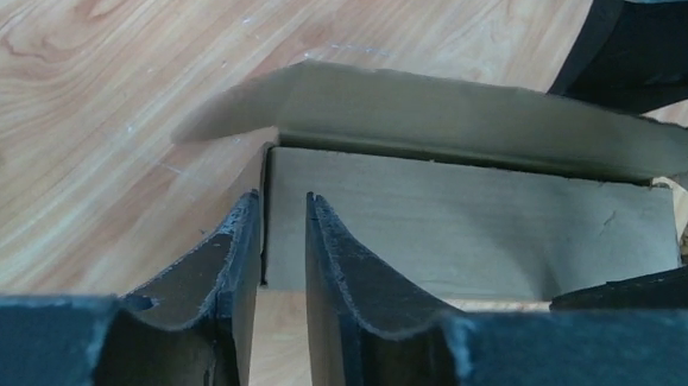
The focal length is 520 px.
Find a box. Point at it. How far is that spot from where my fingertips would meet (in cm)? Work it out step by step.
Where the fingertips would meet: at (282, 203), depth ~ 14.9 cm
Box: at (483, 179), depth ~ 19.7 cm
Ahead = object depth - fingertip depth = 19.7 - 14.9 = 4.8 cm
Right of the fingertips ~ 7.7 cm
Down from the fingertips ~ -0.3 cm
Total distance = sqrt(ahead**2 + right**2 + down**2) = sqrt(4.8**2 + 7.7**2 + (-0.3)**2) = 9.1 cm
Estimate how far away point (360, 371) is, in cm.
5.0
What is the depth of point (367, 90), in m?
0.18
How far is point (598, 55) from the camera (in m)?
0.17
